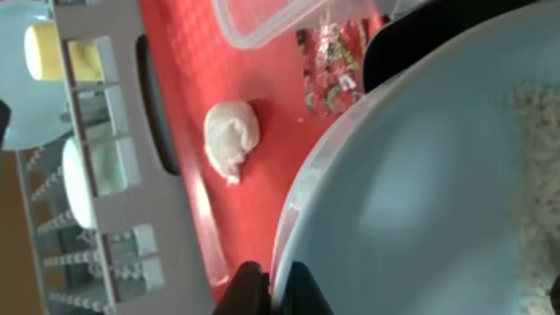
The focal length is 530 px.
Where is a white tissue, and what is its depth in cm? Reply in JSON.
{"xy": [233, 126], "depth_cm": 37.3}
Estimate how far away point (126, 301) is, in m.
0.461
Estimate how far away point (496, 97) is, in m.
0.123
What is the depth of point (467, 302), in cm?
13.3
